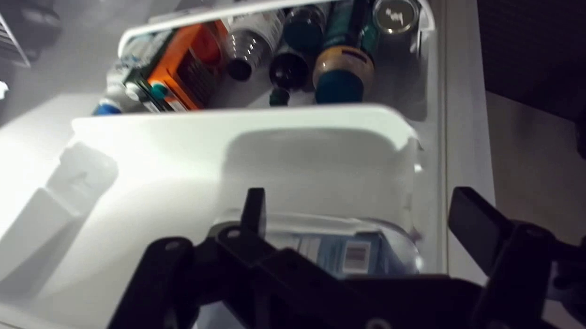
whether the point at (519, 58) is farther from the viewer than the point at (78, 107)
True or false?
true

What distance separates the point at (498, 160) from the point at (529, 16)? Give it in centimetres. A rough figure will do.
I get 46 centimetres.

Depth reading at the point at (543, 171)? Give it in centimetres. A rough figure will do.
That's 120 centimetres.

